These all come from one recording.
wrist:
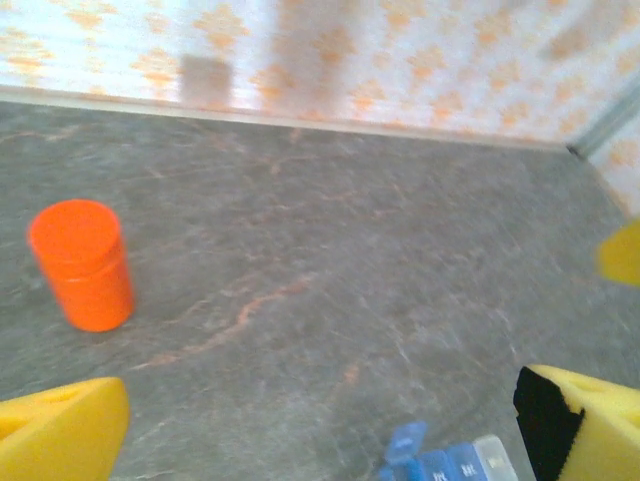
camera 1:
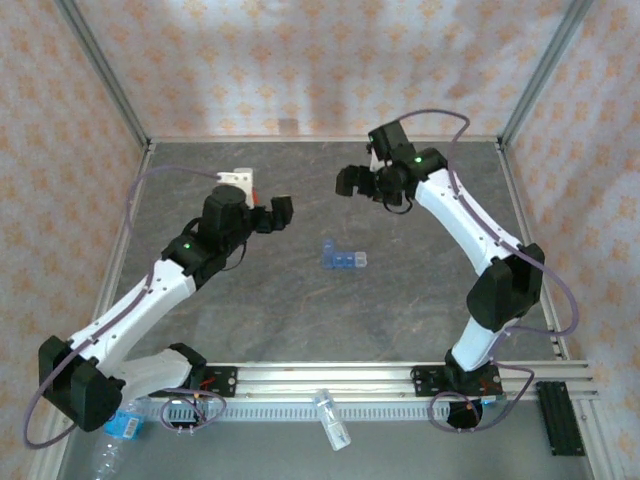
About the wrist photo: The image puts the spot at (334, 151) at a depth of 0.542 m.
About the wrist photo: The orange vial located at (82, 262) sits 0.245 m from the camera.
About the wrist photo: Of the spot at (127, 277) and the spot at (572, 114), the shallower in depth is the spot at (127, 277).
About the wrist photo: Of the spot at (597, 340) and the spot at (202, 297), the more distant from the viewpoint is the spot at (597, 340).
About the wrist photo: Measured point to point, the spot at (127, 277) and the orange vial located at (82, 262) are 0.058 m apart.
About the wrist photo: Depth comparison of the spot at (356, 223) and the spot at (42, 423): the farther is the spot at (356, 223).
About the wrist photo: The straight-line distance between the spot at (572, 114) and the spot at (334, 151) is 0.486 m.
